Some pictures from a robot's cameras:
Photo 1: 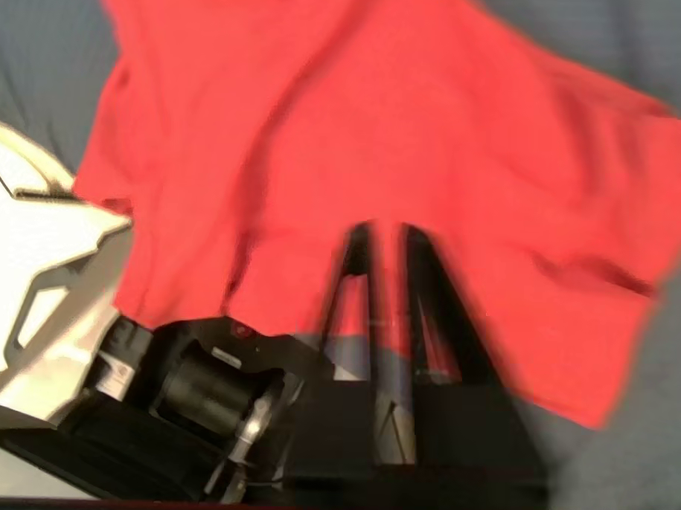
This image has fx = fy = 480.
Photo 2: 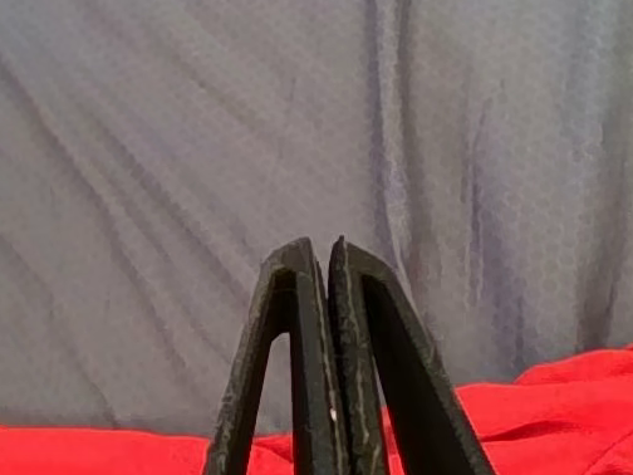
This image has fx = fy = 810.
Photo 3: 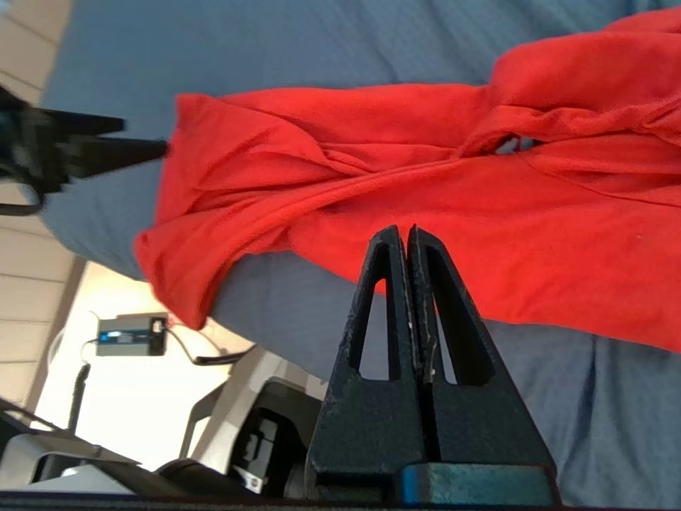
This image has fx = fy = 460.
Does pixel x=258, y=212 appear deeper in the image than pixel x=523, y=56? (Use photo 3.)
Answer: Yes
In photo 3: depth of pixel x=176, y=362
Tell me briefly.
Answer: About 128.0 centimetres from the camera.
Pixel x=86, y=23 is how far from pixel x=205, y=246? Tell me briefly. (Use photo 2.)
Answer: I get 17.3 centimetres.
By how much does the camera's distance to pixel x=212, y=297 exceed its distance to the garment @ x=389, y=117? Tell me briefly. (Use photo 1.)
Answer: 4.4 centimetres farther.
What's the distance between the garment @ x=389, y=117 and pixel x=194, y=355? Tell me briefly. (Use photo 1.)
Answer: That's roughly 54.9 centimetres.
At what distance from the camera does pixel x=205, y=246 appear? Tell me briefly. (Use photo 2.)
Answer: About 43.2 centimetres from the camera.
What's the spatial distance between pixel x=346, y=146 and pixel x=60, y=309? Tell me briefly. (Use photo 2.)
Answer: My estimate is 17.8 centimetres.
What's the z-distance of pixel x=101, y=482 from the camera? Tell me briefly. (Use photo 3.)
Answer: Roughly 43.7 centimetres from the viewpoint.
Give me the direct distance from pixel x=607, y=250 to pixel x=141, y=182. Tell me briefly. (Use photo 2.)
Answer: Roughly 24.5 centimetres.
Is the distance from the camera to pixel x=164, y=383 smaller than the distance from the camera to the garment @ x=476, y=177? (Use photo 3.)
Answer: No
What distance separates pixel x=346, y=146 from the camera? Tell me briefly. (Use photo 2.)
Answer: 44.2 centimetres, roughly.
